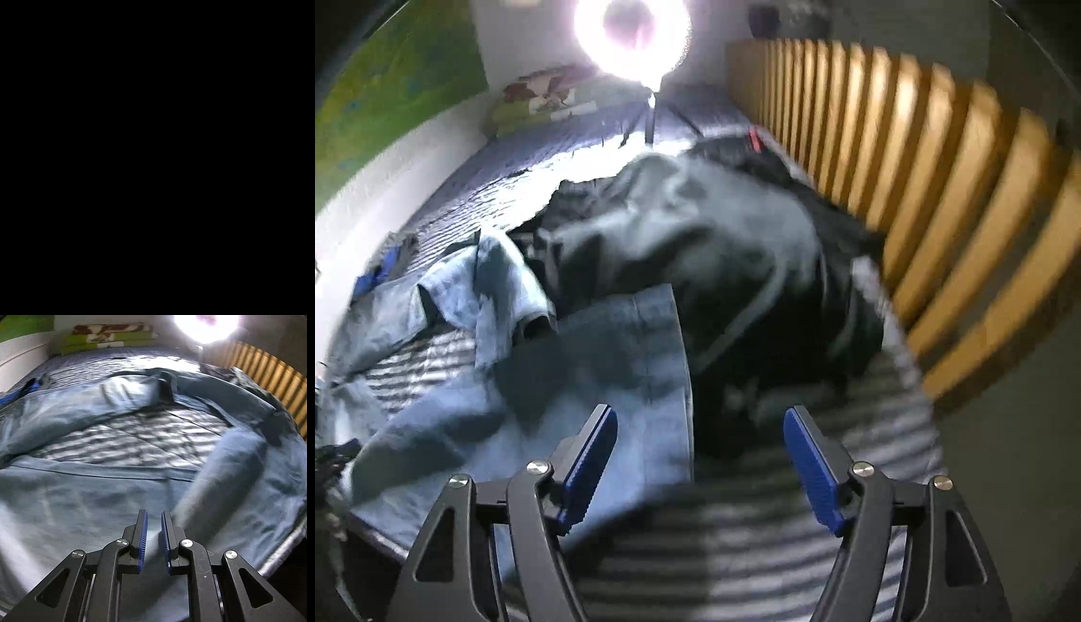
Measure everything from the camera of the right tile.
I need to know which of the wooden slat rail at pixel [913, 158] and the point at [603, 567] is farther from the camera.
The wooden slat rail at pixel [913, 158] is more distant.

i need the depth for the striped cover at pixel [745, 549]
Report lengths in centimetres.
Roughly 17.2 centimetres.

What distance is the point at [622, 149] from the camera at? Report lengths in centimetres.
Roughly 58.9 centimetres.

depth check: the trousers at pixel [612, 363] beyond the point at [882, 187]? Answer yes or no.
no

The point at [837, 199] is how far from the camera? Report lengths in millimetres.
Around 403 millimetres.

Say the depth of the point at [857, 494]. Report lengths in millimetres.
Roughly 62 millimetres from the viewpoint.

